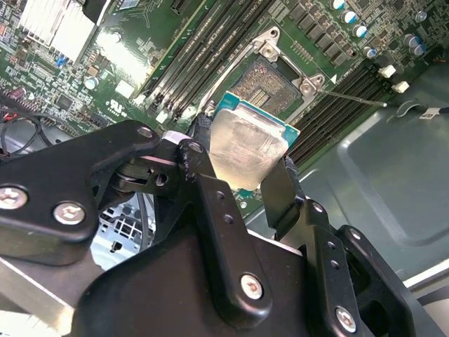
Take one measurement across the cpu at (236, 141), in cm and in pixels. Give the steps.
Actual size ≈ 4.1 cm
Endpoints: (210, 126), (274, 164)
Size in pixels = √((274 - 210)² + (164 - 126)²) = 74 px
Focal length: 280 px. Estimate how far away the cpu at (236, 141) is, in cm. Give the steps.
Distance = focal length × actual size / size in pixels = 280 × 4.1 / 74 = 15.5 cm
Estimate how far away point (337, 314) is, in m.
0.067
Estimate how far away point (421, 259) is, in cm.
15.5
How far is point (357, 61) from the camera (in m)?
0.229
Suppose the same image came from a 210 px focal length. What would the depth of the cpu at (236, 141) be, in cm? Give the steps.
Distance = focal length × actual size / size in pixels = 210 × 4.1 / 74 = 11.6 cm
